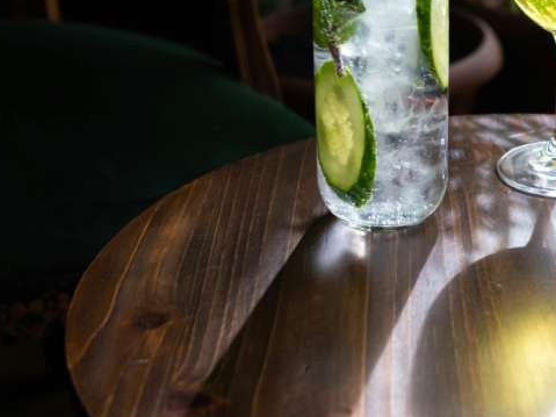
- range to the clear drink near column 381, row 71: 88.8 centimeters.
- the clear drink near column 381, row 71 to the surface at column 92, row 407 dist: 21.6 centimeters.
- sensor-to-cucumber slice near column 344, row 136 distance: 89.5 centimeters.
